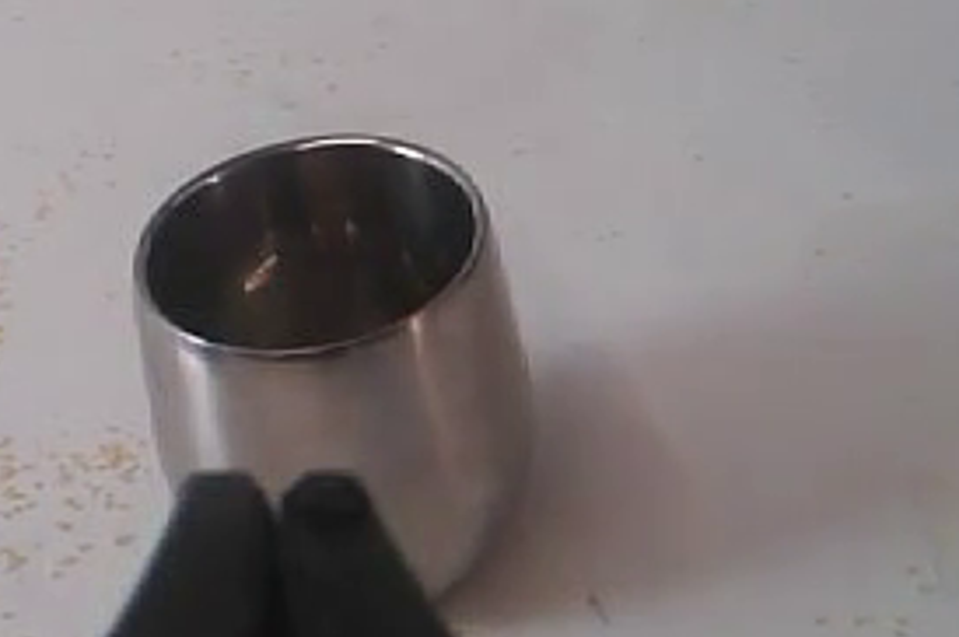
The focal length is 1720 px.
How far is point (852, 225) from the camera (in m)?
0.404
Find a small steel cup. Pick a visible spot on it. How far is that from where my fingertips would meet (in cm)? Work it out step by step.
Where the fingertips would meet: pixel (275, 599), depth ≈ 12.0 cm
Small steel cup: pixel (306, 383), depth ≈ 29.9 cm
Forward = object depth − fingertip depth = 29.9 − 12.0 = 17.9 cm
Right of the fingertips ≈ 0.8 cm
Down from the fingertips ≈ 1.0 cm
Total distance = √(forward² + right² + down²) = √(17.9² + 0.8² + 1.0²) = 17.9 cm
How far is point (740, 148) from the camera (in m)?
0.438
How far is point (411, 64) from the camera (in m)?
0.505
